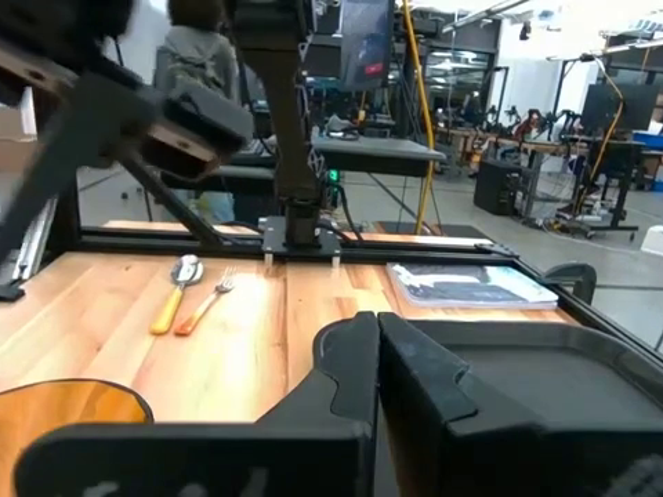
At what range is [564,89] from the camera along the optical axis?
201.50 inches

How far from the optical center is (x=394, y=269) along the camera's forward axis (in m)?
0.710

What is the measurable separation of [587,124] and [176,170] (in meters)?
5.004

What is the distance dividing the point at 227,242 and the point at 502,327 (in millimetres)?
435

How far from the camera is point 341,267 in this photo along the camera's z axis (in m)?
0.719

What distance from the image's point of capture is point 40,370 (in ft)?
1.329

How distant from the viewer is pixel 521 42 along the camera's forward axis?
5.241m

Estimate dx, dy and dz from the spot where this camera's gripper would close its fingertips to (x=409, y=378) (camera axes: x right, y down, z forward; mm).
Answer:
(2, 3, -32)

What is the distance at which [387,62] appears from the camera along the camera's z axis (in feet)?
3.389

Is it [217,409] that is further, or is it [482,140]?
[482,140]

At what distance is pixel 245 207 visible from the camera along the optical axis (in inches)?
46.39

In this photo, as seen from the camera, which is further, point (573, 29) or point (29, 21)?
point (573, 29)

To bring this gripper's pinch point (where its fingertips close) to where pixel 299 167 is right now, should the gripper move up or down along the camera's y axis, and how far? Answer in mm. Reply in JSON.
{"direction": "up", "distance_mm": 136}

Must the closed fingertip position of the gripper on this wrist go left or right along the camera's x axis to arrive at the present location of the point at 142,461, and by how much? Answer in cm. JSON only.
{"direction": "left", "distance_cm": 2.7}

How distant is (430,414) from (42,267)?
695 mm

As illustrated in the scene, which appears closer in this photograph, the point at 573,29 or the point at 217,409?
the point at 217,409

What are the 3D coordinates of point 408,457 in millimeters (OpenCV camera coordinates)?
(14, 37, 78)

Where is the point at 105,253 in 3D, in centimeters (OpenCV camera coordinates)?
(-34.9, 0.7, 69.3)

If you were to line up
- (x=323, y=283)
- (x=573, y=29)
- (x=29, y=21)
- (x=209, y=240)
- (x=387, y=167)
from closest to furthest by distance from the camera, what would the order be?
(x=29, y=21), (x=323, y=283), (x=209, y=240), (x=387, y=167), (x=573, y=29)

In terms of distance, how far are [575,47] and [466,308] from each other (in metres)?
5.770

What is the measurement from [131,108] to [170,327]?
37.5 centimetres

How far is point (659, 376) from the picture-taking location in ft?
1.450

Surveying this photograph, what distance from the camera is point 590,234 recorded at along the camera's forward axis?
448.0cm

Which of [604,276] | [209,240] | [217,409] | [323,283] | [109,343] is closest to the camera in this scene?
[217,409]

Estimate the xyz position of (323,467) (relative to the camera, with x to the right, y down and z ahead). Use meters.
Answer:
(-0.001, 0.018, 0.036)

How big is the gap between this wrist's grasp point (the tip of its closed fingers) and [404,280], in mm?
566

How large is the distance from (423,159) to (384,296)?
645mm
